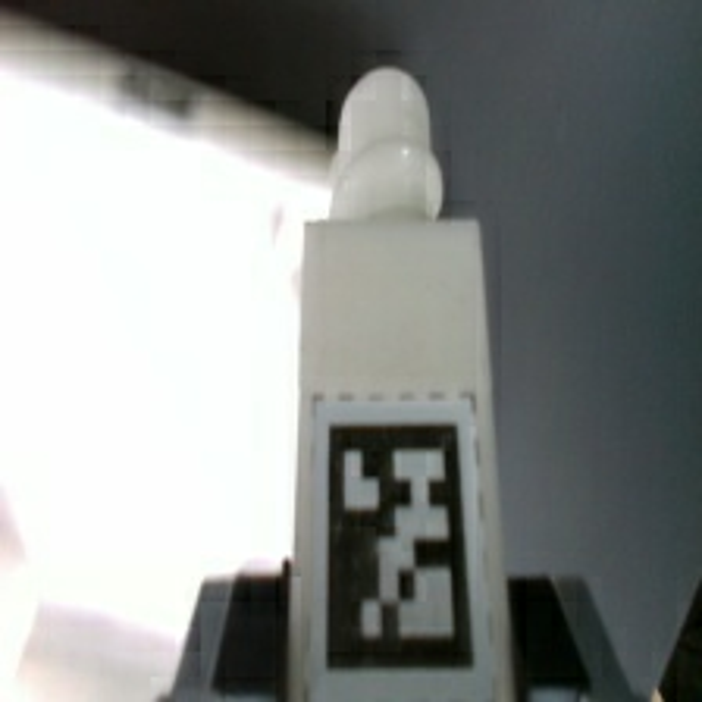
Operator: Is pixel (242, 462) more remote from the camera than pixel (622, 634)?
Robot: Nope.
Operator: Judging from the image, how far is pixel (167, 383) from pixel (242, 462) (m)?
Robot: 0.03 metres.
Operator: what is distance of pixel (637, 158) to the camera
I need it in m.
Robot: 0.19 metres.
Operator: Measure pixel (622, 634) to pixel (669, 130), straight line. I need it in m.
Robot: 0.14 metres.
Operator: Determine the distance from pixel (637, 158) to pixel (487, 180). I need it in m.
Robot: 0.06 metres.
